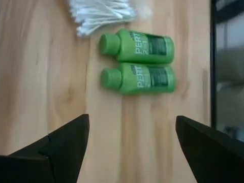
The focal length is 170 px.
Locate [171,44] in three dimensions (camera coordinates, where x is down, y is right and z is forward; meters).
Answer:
(-0.061, 0.063, 0.215)

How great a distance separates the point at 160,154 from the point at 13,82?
20.3cm

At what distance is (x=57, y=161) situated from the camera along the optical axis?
0.06m

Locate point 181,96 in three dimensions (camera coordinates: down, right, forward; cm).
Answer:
(0.9, 9.4, 26.2)

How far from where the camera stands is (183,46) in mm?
269

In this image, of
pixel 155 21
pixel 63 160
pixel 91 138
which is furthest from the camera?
pixel 155 21

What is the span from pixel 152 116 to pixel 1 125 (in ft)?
0.57

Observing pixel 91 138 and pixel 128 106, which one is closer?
pixel 91 138

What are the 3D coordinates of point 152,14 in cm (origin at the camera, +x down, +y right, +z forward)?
(-10.8, 4.3, 23.4)

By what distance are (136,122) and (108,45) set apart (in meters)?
0.10

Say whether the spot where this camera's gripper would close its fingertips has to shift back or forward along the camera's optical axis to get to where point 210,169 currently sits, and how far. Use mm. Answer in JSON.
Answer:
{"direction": "back", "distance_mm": 35}

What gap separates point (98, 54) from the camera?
189 millimetres

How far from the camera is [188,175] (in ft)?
0.87

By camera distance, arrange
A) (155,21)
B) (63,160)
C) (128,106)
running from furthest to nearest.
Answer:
(155,21) → (128,106) → (63,160)

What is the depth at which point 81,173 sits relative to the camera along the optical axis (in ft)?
0.57

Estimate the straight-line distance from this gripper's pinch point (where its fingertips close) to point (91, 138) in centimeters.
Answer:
8.9

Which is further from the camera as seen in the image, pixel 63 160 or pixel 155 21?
pixel 155 21

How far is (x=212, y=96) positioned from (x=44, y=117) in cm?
28.2

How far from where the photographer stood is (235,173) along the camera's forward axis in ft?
0.20

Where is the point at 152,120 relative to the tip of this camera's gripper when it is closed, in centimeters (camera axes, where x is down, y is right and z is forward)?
(2.0, 3.4, 11.9)

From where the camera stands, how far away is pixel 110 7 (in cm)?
18.0

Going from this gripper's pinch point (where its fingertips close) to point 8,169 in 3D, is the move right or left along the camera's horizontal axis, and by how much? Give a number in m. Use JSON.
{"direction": "left", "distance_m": 0.035}

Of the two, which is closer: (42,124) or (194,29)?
(42,124)

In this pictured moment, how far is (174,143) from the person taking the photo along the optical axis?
25.1 centimetres

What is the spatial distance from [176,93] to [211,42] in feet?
0.45

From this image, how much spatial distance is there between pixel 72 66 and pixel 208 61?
24.9cm

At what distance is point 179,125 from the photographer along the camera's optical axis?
0.341ft
